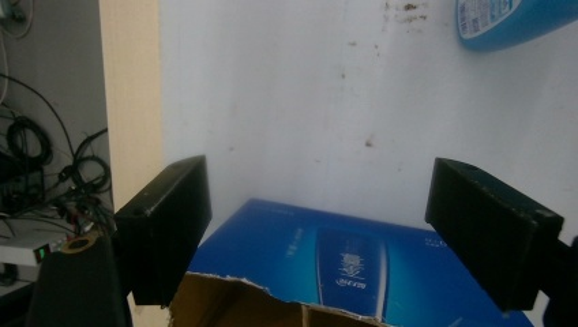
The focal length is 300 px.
**Question:** From this vantage point, how far off is pixel <176, 138> in cm?
**Answer:** 36.0 cm.

**Question:** how far away is pixel <432, 146> from pixel <314, 300>
Use cm.
**Answer:** 20.2 cm.

**Question:** Quick check: how far is pixel <143, 113> from pixel <41, 108> in cm?
**Answer:** 115.8 cm.

**Question:** Give me the range from the camera to pixel <432, 146>. Use cm.
**Answer:** 30.3 cm.

**Question:** What's the distance to pixel <314, 300> from the camera position in cm?
**Answer:** 19.3 cm.

**Question:** From where this photo was taken, how far away is pixel <210, 175> in cm?
**Answer:** 36.2 cm.

**Question:** If I'm looking through this camera, how far away is pixel <348, 59> in cm?
**Answer:** 29.9 cm.

